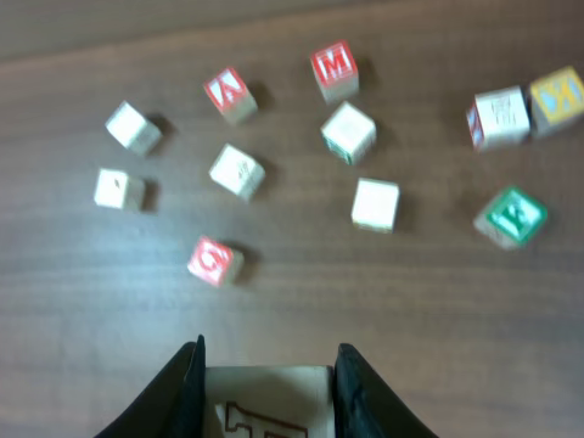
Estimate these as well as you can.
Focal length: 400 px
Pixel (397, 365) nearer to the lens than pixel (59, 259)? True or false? true
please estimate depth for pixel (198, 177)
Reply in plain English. The scene depth at pixel (198, 177) is 0.358 metres.
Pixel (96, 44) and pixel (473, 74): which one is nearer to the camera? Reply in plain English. Measured from the camera, the closer of pixel (96, 44) and pixel (473, 74) is pixel (473, 74).
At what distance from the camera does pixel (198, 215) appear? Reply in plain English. Pixel (198, 215) sits 0.352 metres from the camera.
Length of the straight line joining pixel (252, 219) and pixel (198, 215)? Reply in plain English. The actual distance between pixel (252, 219) and pixel (198, 215) is close to 0.051 metres.
